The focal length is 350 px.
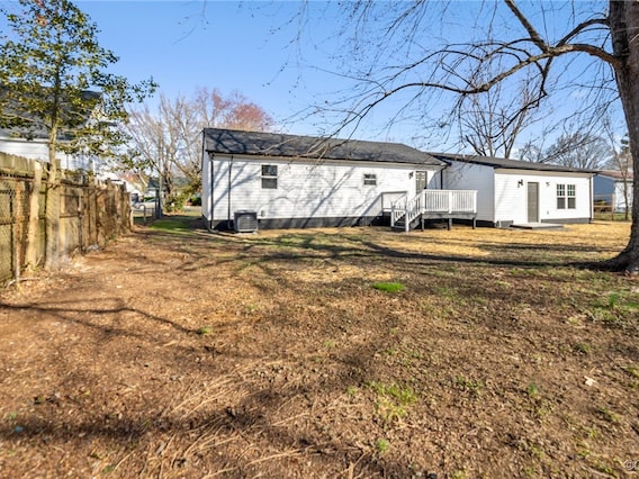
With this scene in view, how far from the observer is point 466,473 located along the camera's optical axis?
1.67 meters

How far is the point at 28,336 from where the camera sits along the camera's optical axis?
333cm

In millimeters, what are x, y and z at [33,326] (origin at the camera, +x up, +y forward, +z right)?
(-858, 3583, -2815)

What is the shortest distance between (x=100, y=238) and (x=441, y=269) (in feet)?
25.8

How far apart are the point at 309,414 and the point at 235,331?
1629 mm

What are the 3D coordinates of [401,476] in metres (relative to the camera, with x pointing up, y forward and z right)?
(-1.14, 1.68, 0.39)

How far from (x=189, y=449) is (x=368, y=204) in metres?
15.9

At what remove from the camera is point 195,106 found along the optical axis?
33.7 m

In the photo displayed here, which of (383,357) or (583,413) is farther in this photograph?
(383,357)

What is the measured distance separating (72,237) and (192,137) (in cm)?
2863

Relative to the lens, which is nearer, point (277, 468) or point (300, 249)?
point (277, 468)

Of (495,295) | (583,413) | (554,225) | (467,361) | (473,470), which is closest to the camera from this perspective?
(473,470)

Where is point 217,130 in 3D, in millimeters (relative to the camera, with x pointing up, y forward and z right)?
(5089, 16654, -4745)

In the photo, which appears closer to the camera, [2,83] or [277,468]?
[277,468]

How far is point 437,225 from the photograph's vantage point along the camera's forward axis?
55.3ft

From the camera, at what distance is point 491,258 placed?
313 inches

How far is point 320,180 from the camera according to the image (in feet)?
53.5

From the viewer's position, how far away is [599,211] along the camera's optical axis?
27040 mm

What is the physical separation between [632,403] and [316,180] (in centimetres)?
1471

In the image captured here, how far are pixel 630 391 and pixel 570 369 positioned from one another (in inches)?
15.0

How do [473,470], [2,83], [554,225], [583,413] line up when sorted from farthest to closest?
[554,225], [2,83], [583,413], [473,470]

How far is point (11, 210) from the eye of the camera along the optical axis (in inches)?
182

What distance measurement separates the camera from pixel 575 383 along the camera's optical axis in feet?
8.09
